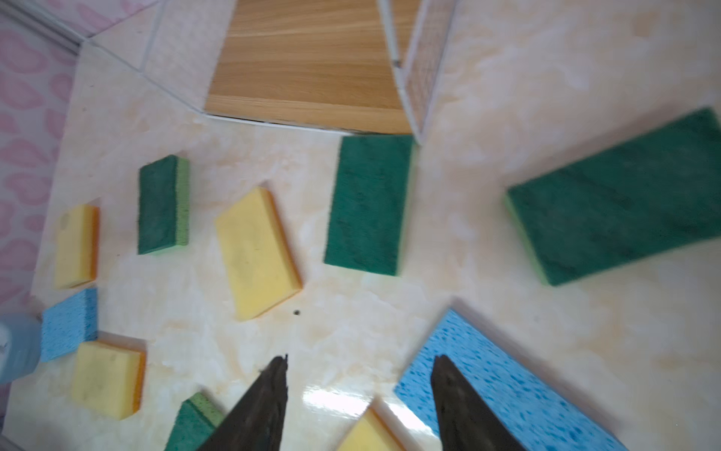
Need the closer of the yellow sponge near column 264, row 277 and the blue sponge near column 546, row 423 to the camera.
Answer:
It's the blue sponge.
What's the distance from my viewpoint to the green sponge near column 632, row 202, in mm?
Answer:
157 mm.
